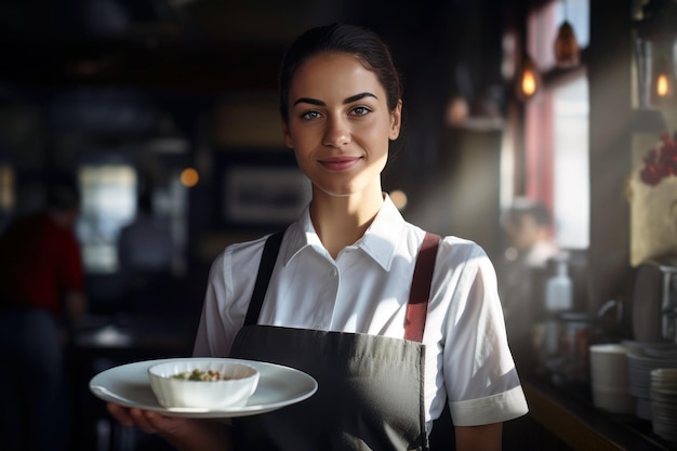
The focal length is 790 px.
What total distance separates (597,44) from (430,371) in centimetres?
177

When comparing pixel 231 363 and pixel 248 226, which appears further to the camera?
pixel 248 226

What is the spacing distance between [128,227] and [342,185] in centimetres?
680

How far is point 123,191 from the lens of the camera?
9.39 m

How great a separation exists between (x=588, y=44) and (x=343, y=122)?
170 centimetres

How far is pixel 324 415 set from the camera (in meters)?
1.46

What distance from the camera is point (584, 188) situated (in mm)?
5016

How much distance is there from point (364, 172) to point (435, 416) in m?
0.49

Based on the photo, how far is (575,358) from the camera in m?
2.49

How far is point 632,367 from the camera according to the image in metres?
2.05

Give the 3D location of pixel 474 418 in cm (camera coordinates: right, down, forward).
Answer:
(25, 35, 145)

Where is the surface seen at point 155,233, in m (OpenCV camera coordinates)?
(-1.90, 0.08, 8.17)

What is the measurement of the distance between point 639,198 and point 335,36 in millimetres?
1428

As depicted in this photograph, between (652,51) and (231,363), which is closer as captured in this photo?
(231,363)

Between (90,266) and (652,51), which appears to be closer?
(652,51)

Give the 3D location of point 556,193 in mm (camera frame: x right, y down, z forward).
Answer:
(1508, -224, 5465)

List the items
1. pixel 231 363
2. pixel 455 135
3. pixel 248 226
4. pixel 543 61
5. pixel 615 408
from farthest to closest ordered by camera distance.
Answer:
pixel 248 226
pixel 455 135
pixel 543 61
pixel 615 408
pixel 231 363

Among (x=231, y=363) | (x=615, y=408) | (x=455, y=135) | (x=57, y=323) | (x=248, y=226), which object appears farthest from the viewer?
(x=248, y=226)

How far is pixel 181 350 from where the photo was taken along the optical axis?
14.5 feet

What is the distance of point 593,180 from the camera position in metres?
2.83

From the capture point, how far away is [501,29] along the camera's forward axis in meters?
5.76

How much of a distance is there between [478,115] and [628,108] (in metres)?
2.23

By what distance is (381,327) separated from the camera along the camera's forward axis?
1493 millimetres
